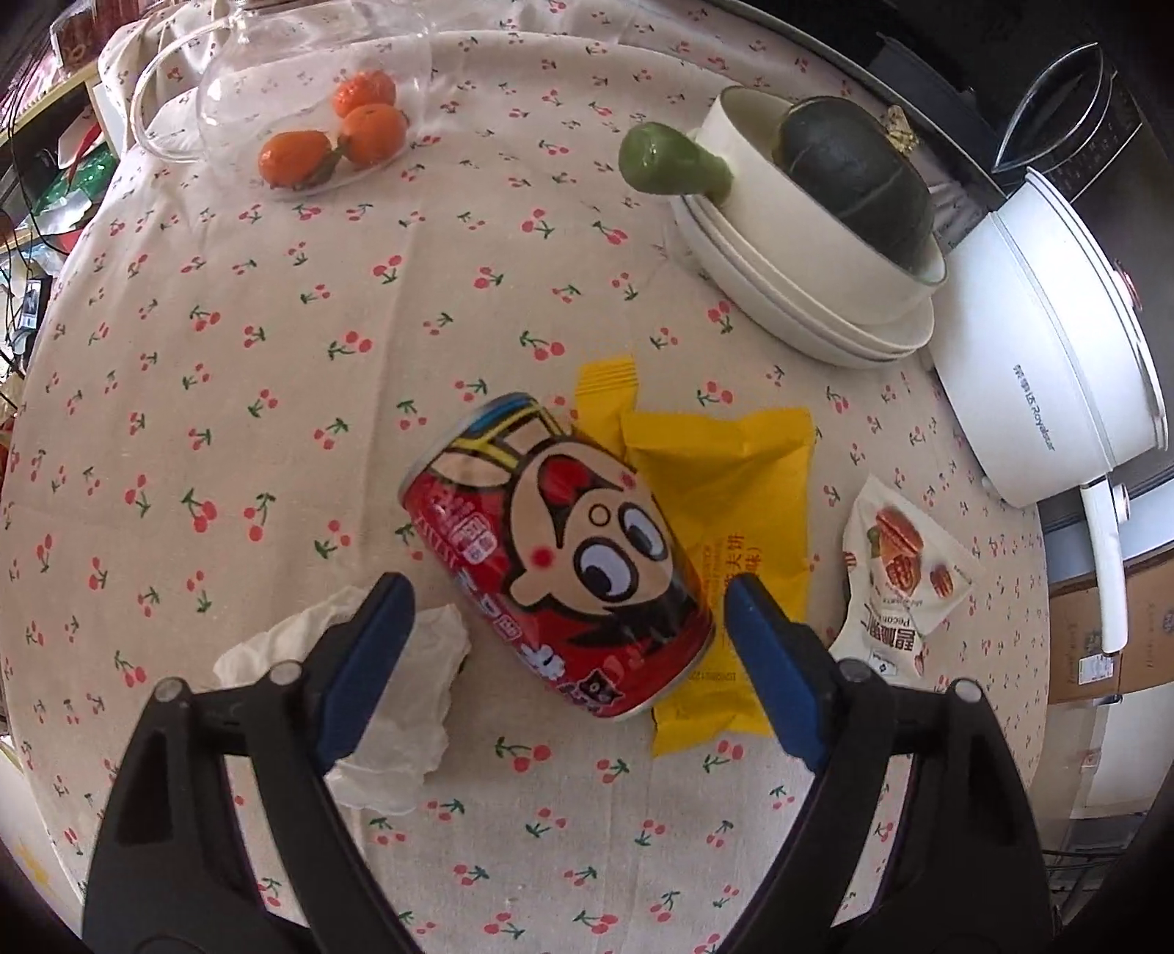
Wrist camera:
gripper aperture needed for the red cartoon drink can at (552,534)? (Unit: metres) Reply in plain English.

From the image, the width of the red cartoon drink can at (552,534) is estimated at 0.054 m.

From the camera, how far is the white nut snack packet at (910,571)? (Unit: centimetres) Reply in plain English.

From the viewpoint of this photo, the white nut snack packet at (910,571) is 15.8 cm away.

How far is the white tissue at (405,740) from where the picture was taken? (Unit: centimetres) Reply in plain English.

In this image, the depth of the white tissue at (405,740) is roughly 10.3 cm.

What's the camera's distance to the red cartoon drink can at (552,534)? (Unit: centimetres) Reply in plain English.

Relative to the camera, the red cartoon drink can at (552,534) sits at a depth of 10.4 cm.

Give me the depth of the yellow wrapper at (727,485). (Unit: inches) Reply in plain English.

Along the camera's viewing axis, the yellow wrapper at (727,485) is 5.8 in out.

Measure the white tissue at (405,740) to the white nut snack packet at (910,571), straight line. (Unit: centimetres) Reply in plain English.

Between the white tissue at (405,740) and the white nut snack packet at (910,571), the distance is 21.2 cm.

